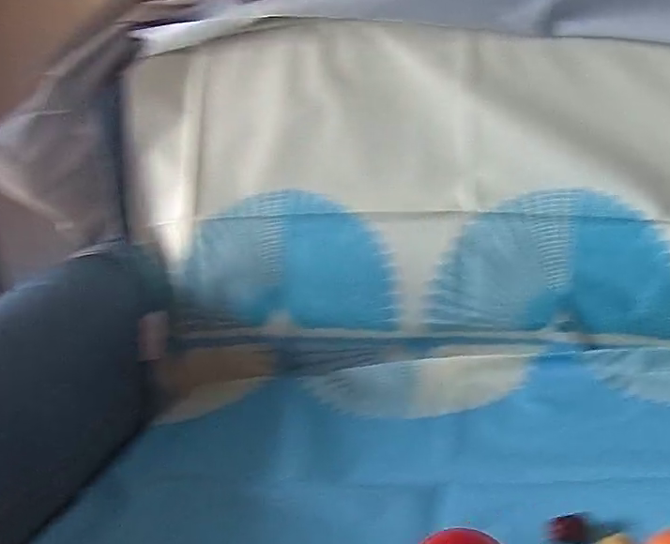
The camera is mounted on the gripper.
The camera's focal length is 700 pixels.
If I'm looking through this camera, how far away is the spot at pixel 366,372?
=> About 73.3 cm
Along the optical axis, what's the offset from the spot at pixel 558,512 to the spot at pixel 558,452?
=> About 7.7 cm
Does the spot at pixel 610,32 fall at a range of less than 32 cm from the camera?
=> Nope
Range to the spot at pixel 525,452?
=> About 55.6 cm
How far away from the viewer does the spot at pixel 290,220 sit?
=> About 76.2 cm
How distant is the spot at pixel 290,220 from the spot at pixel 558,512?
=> About 42.7 cm
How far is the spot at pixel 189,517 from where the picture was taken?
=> About 55.0 cm
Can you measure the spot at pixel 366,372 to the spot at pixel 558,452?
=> About 24.4 cm
